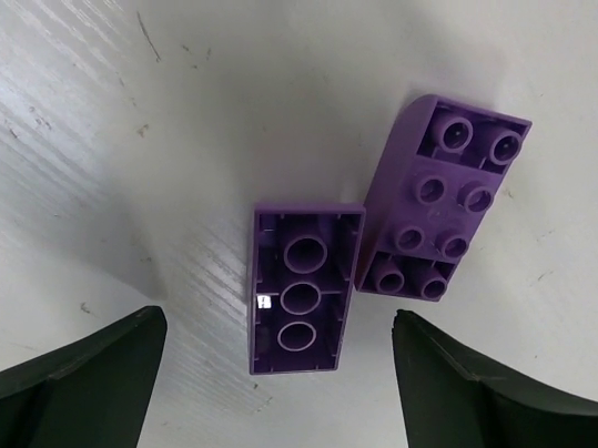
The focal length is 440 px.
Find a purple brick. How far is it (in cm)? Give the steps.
Position in the image: (450, 150)
Edges: (387, 293), (470, 106)
Span in the image = sqrt((470 - 387)^2 + (293 - 106)^2) = 205 px
True span ≈ 6.0 cm
Distance = focal length * true span / span in the image = 440 * 6.0 / 205 = 12.9 cm
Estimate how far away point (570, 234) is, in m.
0.165
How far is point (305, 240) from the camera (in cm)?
13.0
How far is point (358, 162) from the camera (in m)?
0.137
